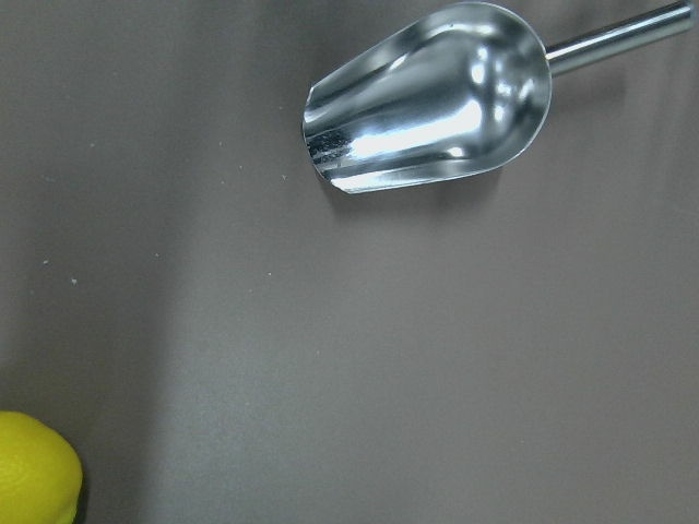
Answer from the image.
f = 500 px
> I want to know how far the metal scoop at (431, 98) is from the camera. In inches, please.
12.3 in
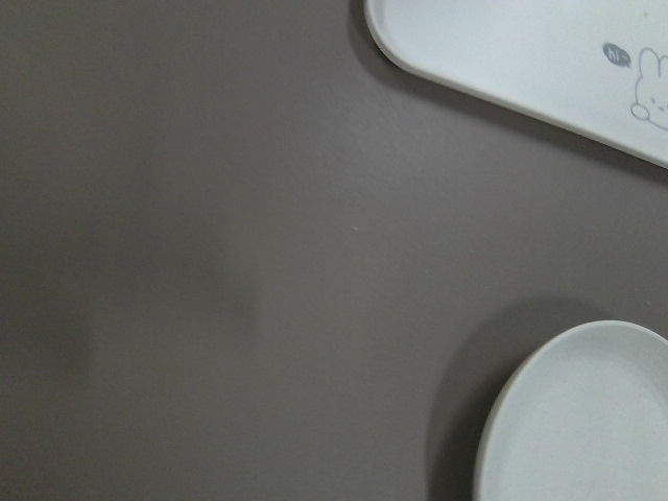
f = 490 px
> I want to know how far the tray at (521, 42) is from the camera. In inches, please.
13.4 in
